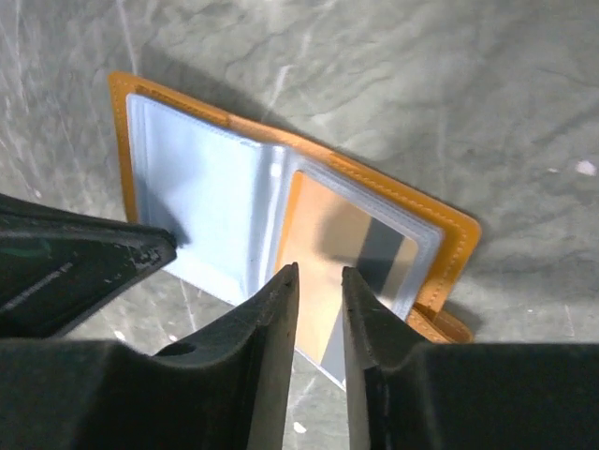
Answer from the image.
Estimate depth: the surface at column 27, row 263. (Unit: cm)
Answer: 17.4 cm
Estimate depth: the surface at column 43, row 267. (Unit: cm)
Answer: 17.7 cm
Estimate depth: the surface at column 190, row 367. (Unit: cm)
Answer: 5.6 cm
Estimate depth: the surface at column 105, row 101. (Unit: cm)
Answer: 21.2 cm
Estimate depth: the surface at column 567, row 323. (Unit: cm)
Answer: 12.5 cm
Estimate depth: the surface at column 455, row 179. (Unit: cm)
Answer: 12.6 cm
